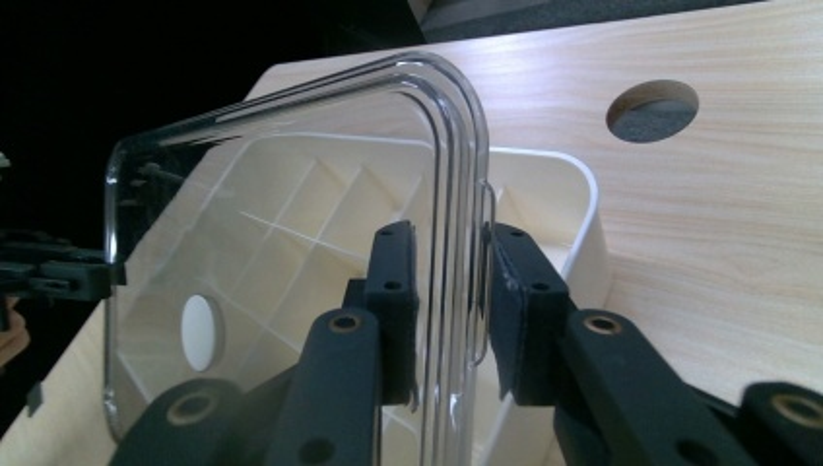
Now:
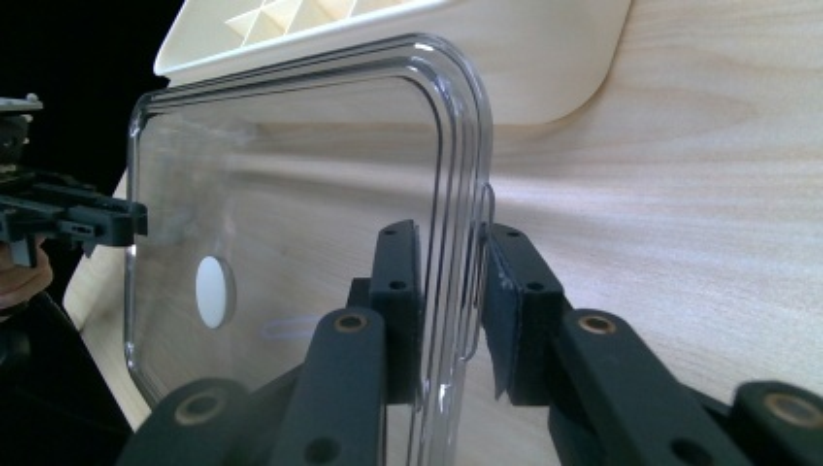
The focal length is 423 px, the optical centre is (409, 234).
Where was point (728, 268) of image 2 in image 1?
out of view
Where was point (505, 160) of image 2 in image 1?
out of view
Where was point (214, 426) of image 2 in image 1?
on the gripper
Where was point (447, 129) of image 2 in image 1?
moved
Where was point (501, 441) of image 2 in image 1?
out of view
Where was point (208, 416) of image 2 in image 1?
on the gripper
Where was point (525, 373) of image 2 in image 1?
on the gripper
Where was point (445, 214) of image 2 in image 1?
moved
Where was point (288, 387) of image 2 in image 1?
on the gripper
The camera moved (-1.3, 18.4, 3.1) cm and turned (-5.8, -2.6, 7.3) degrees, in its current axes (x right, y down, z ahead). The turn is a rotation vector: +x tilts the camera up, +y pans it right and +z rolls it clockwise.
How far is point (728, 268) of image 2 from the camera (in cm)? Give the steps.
Same point in image 1: out of view, so can't triangulate
Depth ≈ 12.0 cm
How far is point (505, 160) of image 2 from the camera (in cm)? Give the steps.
Same point in image 1: out of view, so can't triangulate
Depth ≈ 17.9 cm
